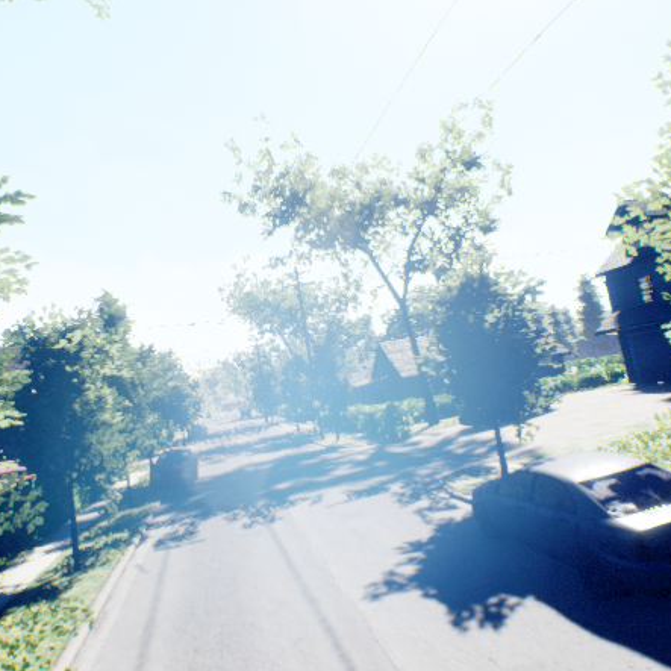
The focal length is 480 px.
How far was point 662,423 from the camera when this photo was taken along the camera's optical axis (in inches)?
740

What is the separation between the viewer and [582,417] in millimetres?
22446

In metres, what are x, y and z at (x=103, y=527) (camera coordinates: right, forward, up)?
(-7.58, 14.98, -6.26)

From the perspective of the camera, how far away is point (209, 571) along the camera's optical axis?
1011 centimetres

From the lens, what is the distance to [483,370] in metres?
12.7

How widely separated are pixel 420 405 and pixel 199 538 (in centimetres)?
2634

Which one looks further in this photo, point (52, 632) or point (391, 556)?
point (391, 556)

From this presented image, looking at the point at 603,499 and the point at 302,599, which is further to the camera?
the point at 302,599

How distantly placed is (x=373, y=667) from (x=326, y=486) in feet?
37.4

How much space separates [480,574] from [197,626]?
4.78 metres

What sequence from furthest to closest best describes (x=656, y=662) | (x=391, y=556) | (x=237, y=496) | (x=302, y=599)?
1. (x=237, y=496)
2. (x=391, y=556)
3. (x=302, y=599)
4. (x=656, y=662)

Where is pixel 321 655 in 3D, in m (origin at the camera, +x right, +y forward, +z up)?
(-0.22, 6.46, -4.25)

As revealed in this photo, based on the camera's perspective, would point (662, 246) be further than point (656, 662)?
Yes

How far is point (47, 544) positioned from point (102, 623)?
734 cm

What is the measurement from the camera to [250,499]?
1702 centimetres

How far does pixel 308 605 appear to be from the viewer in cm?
801

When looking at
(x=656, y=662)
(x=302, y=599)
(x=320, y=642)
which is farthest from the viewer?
(x=302, y=599)

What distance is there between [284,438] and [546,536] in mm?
32248

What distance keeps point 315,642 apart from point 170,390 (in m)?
19.9

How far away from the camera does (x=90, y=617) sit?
817cm

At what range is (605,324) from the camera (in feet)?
103

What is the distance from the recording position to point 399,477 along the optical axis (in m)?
17.3

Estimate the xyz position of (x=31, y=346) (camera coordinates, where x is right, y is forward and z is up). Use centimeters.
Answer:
(-730, 1080, -26)
